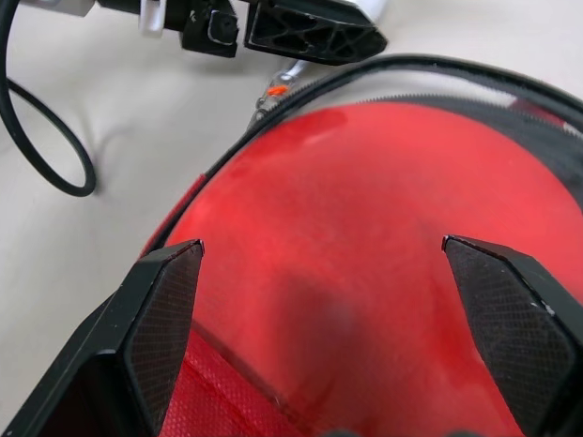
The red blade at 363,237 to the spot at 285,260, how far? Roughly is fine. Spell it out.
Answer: three centimetres
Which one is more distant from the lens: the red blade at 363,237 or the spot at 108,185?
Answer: the spot at 108,185
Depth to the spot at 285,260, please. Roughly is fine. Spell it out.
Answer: fourteen centimetres
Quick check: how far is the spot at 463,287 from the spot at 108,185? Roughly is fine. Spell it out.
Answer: nineteen centimetres
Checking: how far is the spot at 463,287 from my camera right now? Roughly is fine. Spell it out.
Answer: ten centimetres
